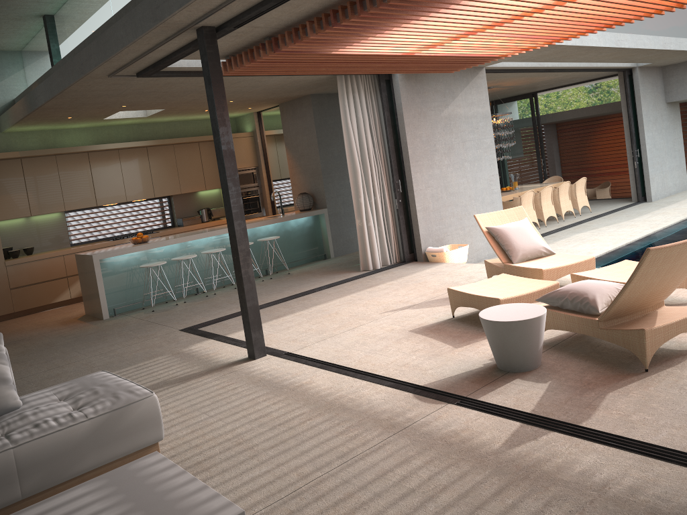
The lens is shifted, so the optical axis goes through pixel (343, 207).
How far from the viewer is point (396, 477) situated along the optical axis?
2.97m

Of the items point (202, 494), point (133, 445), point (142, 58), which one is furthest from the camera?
point (142, 58)

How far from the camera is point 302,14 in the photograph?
5181mm

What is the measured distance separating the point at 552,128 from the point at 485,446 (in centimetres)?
1906

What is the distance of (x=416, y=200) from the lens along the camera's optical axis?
902 centimetres

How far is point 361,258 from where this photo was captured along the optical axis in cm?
891

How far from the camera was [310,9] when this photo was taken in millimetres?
5069

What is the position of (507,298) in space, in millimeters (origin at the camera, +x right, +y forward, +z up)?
(1415, 5113, -785)

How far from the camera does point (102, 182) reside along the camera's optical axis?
1036cm

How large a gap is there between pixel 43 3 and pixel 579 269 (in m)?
7.45

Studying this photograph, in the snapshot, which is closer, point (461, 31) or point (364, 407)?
point (364, 407)

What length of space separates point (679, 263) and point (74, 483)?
396 cm

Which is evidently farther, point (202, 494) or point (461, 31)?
point (461, 31)

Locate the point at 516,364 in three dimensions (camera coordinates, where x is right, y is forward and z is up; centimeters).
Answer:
(121, 414, -110)

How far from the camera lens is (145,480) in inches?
110

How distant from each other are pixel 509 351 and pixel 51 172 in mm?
8428

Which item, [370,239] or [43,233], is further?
[43,233]

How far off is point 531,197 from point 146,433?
33.8ft

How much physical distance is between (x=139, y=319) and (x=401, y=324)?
3.80 meters

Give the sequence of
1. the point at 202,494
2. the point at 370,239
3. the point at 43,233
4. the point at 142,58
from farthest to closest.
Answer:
the point at 43,233 → the point at 370,239 → the point at 142,58 → the point at 202,494

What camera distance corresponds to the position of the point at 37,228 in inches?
394

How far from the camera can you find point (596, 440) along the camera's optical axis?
305 centimetres

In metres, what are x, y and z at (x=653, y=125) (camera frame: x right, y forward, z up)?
(7.64, 14.59, 2.02)
